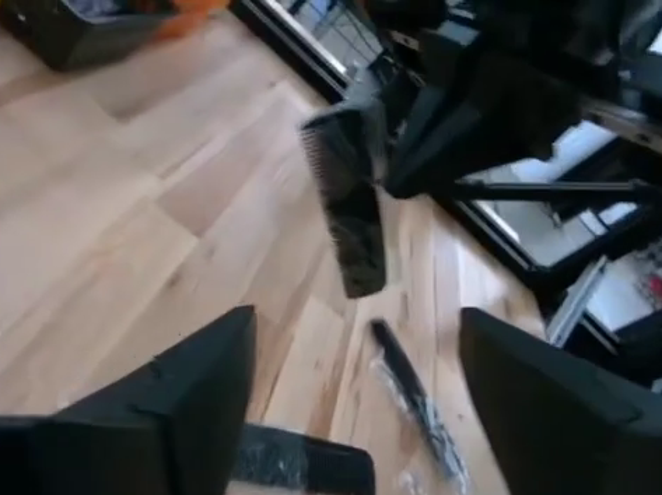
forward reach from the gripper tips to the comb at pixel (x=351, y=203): 5 in
